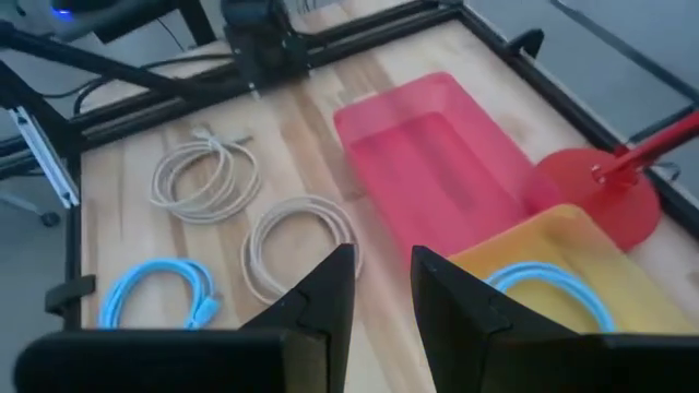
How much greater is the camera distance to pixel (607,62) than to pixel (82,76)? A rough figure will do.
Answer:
~120cm
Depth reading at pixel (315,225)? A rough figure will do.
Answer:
~48cm
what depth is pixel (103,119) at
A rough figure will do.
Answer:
~61cm
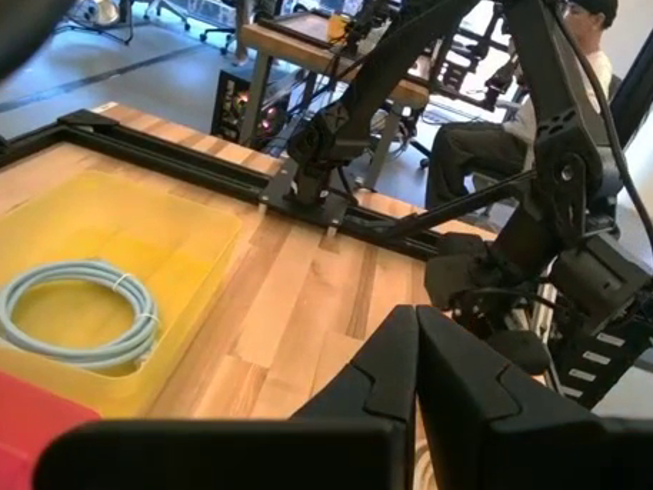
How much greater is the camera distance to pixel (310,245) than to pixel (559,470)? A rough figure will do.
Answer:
~63cm
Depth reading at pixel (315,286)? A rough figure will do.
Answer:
~59cm
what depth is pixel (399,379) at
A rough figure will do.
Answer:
~7cm
